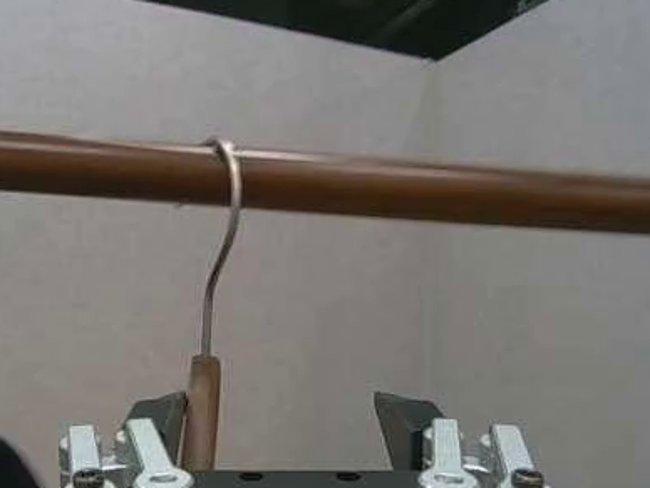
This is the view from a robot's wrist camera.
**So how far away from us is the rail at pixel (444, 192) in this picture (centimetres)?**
26.1 cm

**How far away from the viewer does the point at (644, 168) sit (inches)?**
38.2 in

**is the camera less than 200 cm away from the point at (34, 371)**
Yes

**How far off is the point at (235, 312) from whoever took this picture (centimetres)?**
119.9 cm

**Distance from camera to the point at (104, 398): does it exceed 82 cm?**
Yes

